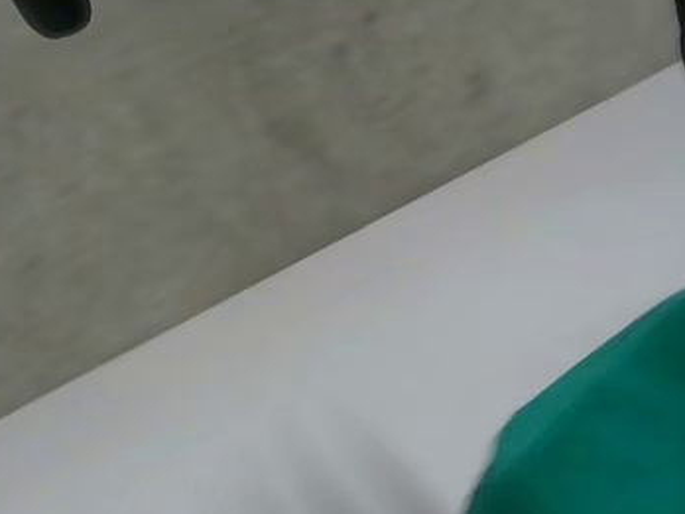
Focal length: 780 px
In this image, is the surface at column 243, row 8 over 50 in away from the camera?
no
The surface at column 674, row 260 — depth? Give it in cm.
From the lens, the surface at column 674, row 260 is about 46.1 cm away.
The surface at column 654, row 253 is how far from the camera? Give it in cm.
From the viewpoint of this photo, the surface at column 654, row 253 is 48.0 cm away.
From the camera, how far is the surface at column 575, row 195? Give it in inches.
The depth of the surface at column 575, row 195 is 23.4 in.
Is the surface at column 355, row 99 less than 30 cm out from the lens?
no
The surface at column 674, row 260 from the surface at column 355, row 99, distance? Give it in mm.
Straight-line distance, the surface at column 674, row 260 to the surface at column 355, row 99: 321 mm.
